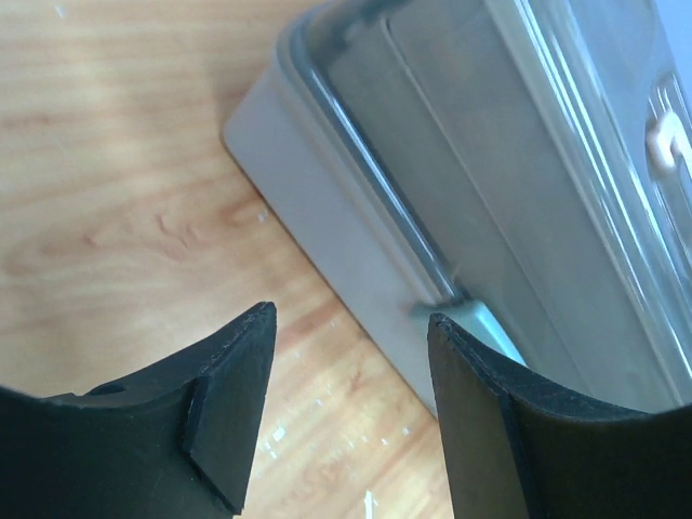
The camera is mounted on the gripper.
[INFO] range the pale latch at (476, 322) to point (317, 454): 0.16 m
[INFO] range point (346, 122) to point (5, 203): 0.18 m
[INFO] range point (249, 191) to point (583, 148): 0.21 m
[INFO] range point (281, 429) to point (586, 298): 0.21 m
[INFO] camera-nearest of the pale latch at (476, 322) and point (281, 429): the pale latch at (476, 322)
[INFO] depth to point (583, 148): 0.18 m
